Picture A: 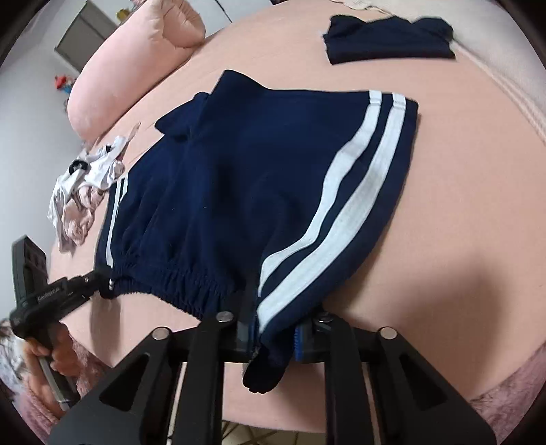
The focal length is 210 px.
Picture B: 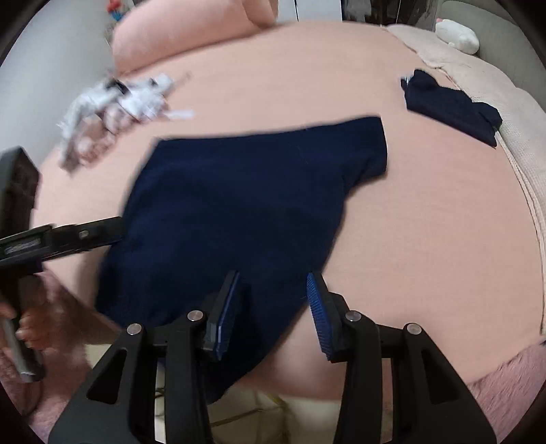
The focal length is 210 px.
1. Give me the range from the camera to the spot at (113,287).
14.6 cm
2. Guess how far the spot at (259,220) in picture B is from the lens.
14.9 cm
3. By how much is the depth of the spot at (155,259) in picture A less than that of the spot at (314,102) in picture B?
9.4 cm
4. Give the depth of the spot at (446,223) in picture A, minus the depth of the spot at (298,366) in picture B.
-2.6 cm
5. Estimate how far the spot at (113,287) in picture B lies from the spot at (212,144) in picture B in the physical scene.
17.8 cm
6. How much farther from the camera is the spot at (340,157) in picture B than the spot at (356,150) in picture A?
4.6 cm
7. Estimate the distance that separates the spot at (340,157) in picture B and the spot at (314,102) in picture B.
14.4 cm
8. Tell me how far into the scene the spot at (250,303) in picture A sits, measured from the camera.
8.6 cm
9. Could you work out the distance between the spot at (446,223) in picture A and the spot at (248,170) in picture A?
13.8 cm
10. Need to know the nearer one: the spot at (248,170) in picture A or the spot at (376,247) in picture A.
the spot at (376,247) in picture A
